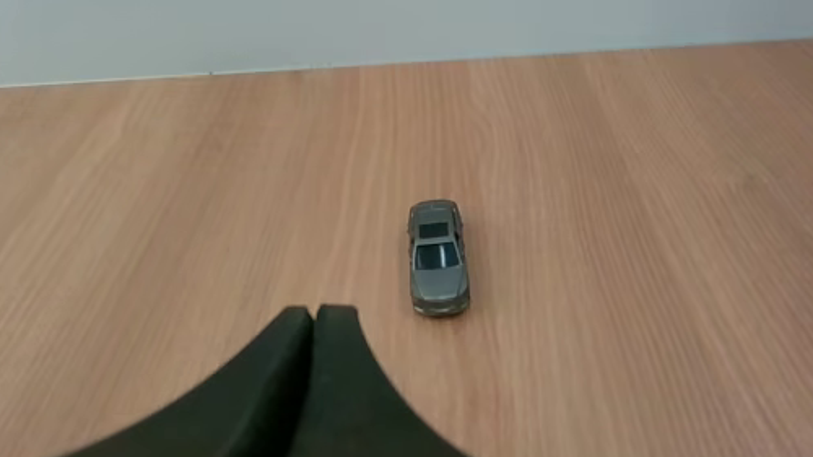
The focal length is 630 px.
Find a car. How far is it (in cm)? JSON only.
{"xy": [434, 226], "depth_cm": 29.7}
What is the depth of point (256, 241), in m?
0.330
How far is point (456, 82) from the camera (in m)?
0.443
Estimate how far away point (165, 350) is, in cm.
27.8
